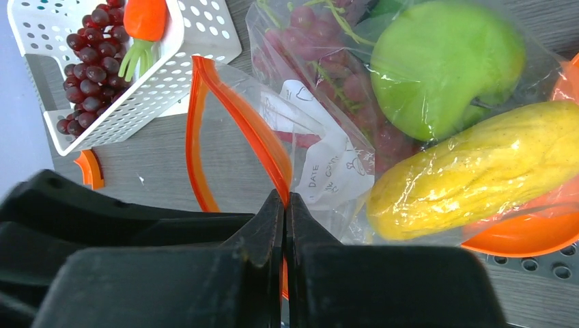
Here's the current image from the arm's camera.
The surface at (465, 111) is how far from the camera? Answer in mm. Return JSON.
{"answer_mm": 156}
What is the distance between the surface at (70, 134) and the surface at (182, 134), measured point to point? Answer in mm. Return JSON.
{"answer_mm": 160}
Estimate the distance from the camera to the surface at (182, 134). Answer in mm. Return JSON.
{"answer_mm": 373}
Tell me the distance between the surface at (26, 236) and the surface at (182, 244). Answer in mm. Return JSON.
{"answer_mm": 70}
